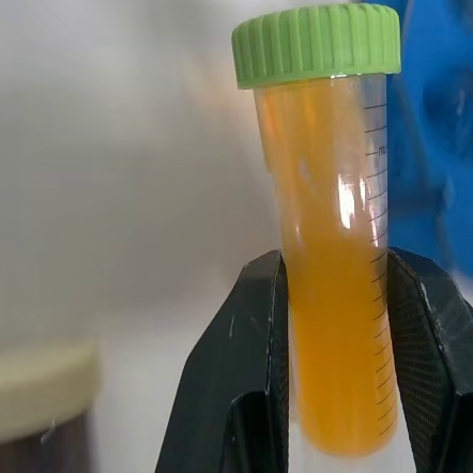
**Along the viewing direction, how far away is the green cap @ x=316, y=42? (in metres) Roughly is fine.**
About 0.07 m from the camera.

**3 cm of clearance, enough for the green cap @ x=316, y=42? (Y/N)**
Y

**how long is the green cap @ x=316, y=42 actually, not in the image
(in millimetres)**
Approximately 32 mm.

